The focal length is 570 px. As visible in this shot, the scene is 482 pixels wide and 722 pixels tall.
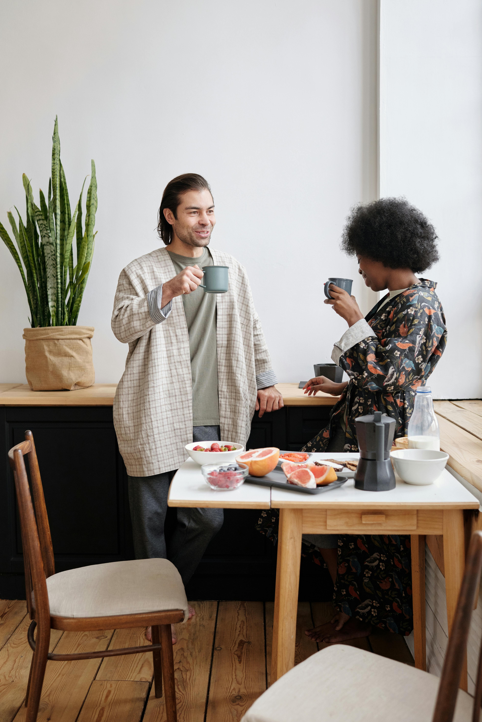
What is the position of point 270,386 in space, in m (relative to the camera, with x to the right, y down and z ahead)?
(0.13, 0.11, 2.52)

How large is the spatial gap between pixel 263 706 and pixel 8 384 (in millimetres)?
2379

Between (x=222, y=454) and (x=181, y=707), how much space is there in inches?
35.8

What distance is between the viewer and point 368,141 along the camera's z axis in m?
2.92

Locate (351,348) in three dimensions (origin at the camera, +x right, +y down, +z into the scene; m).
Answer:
(0.37, -0.04, 1.93)

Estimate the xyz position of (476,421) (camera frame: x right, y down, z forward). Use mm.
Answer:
(963, 249, 2348)

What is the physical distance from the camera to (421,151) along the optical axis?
2801 mm

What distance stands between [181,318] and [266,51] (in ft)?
5.12

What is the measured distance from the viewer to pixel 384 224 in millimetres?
2119

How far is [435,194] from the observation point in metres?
2.80

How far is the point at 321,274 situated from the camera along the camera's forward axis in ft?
9.80

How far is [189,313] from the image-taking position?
238 centimetres

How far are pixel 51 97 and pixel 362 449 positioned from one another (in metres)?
2.53

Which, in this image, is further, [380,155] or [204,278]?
[380,155]

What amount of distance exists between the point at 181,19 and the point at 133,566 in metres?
2.63

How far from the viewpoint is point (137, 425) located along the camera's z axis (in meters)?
2.28

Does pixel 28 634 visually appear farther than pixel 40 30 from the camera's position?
No

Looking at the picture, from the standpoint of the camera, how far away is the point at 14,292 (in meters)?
3.03

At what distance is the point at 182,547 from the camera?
2426 millimetres

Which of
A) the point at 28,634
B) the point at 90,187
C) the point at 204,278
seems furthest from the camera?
the point at 90,187

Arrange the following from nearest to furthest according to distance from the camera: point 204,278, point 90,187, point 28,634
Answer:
1. point 28,634
2. point 204,278
3. point 90,187

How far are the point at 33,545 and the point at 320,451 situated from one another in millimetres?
1184

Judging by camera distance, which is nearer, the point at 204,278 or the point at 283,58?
the point at 204,278
